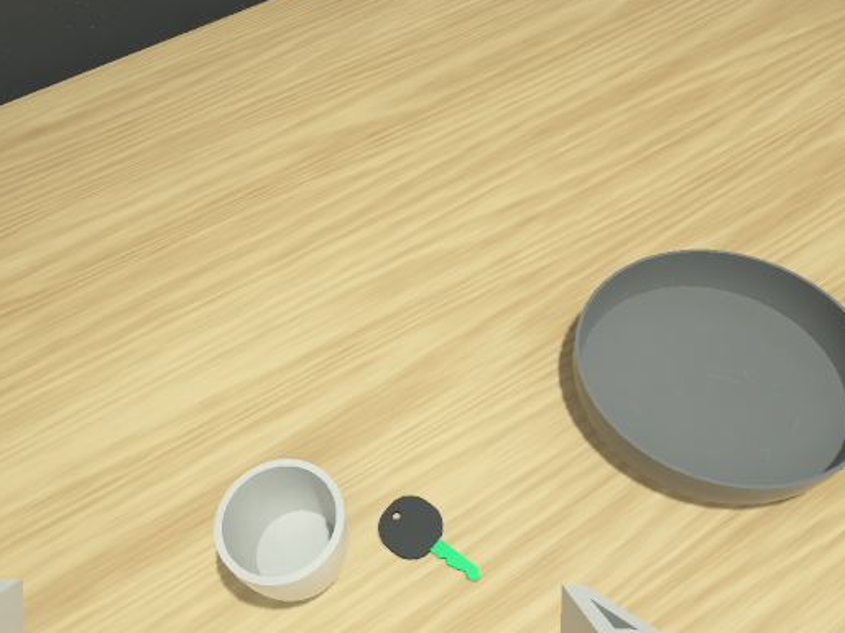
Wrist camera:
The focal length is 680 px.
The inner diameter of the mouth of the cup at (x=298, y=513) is 46 millimeters.
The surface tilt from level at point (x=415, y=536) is 0 degrees.
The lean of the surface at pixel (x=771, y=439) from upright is 90 degrees.
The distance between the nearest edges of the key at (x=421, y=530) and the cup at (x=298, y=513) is 15 millimeters.
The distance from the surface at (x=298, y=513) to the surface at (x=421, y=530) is 57 millimeters.
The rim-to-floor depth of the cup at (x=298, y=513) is 37 millimeters.
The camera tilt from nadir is 38 degrees.
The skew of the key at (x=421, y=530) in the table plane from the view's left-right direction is 38 degrees.
